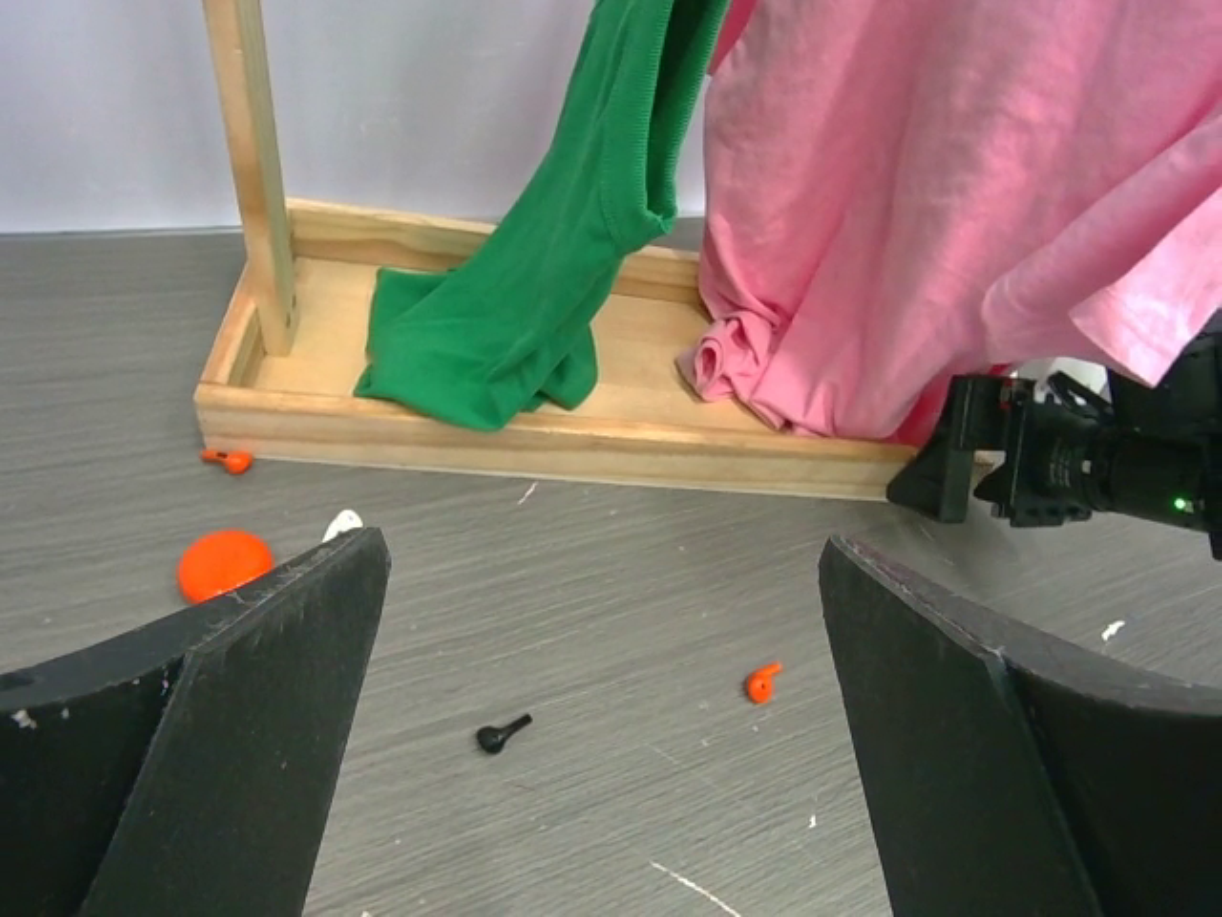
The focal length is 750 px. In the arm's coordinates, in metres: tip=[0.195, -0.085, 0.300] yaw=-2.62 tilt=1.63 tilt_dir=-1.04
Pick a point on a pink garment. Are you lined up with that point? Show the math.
Pink garment: at (961, 186)
Going straight down, the gripper lands at: (483, 897)
Error right in the picture ≈ 0.218 m
Error up in the picture ≈ 0.323 m
Picture right, in the arm's axes = (cos(yaw), sin(yaw)) = (cos(-2.62), sin(-2.62)) = (-0.867, -0.498)
Picture up, in the arm's axes = (-sin(yaw), cos(yaw)) = (0.498, -0.867)
Move = error right * picture right + error up * picture up = 0.218 * (-0.867, -0.498) + 0.323 * (0.498, -0.867) = (-0.028, -0.389) m
Target = tip + move = (0.195, -0.085) + (-0.028, -0.389) = (0.167, -0.474) m
Distance to move = sqrt((-0.028)^2 + (-0.389)^2) = 0.390 m
Lined up (within 0.02 m)? 0.390 >= 0.02, so no
